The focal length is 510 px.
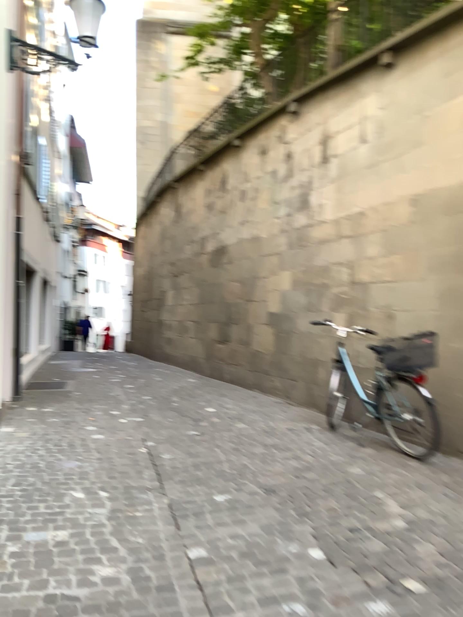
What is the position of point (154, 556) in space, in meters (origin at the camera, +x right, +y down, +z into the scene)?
(-0.39, 1.32, 2.66)

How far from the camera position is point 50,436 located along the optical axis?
15.6 feet

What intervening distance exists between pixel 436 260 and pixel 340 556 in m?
2.87

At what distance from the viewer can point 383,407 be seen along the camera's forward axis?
461 centimetres

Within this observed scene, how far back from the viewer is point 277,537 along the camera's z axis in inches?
114

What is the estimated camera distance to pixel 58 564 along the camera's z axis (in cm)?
251

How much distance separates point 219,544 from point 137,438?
2281 mm

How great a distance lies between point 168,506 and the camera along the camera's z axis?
11.0ft

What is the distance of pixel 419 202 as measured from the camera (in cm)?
481

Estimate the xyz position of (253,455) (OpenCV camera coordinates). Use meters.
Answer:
(0.20, 1.33, 4.44)

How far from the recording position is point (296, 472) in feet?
13.1

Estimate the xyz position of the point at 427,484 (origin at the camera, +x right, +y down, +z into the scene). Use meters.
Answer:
(1.42, 1.33, 3.71)

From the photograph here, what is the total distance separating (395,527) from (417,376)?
1.57 metres

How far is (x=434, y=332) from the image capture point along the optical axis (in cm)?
457

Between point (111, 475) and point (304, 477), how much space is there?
1.47 metres

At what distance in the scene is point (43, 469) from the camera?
12.7 feet
